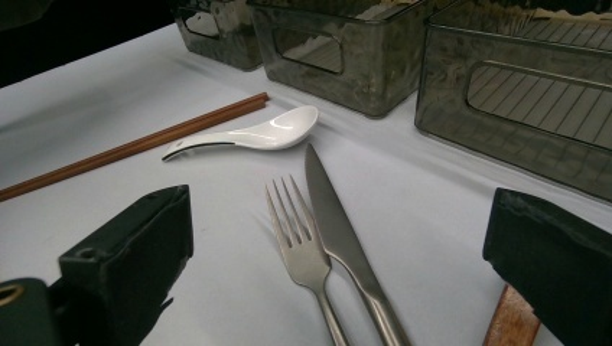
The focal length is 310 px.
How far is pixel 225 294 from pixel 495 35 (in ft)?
0.635

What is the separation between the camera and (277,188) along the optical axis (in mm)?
214

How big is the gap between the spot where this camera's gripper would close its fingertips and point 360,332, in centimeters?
7.2

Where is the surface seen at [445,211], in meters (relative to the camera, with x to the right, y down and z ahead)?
(0.080, 0.022, 0.179)

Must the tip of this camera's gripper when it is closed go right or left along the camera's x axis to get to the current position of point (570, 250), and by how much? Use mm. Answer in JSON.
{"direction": "right", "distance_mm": 45}

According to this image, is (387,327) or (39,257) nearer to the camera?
(387,327)

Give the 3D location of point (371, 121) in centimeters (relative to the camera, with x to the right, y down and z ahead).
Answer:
(5.3, -4.1, 25.0)

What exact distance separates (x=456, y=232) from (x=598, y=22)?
31.9 centimetres

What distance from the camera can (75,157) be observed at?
0.938 ft

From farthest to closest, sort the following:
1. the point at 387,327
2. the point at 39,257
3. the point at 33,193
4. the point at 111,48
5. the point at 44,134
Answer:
1. the point at 111,48
2. the point at 44,134
3. the point at 33,193
4. the point at 39,257
5. the point at 387,327

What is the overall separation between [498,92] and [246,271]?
0.770ft

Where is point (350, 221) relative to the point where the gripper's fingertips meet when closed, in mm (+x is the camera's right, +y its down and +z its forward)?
(17, 22, 73)

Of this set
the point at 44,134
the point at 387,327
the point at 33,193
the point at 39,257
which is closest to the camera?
the point at 387,327

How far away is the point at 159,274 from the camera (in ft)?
0.235

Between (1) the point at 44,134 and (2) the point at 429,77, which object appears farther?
(1) the point at 44,134

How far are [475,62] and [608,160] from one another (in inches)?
3.20

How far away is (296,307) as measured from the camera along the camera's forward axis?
152 millimetres

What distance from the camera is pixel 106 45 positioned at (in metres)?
0.522

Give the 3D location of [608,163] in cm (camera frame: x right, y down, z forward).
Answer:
(15.2, -0.5, 15.7)

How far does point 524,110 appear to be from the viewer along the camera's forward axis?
9.01 inches

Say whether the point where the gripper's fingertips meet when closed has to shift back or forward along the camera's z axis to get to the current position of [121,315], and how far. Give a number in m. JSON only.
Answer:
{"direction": "back", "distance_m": 0.053}

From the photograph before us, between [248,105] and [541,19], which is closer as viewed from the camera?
[248,105]

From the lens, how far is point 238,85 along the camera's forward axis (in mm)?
334

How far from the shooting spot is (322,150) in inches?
9.25

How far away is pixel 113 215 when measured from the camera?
0.222 m

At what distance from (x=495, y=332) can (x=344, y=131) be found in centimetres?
16.2

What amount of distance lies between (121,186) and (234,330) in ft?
0.519
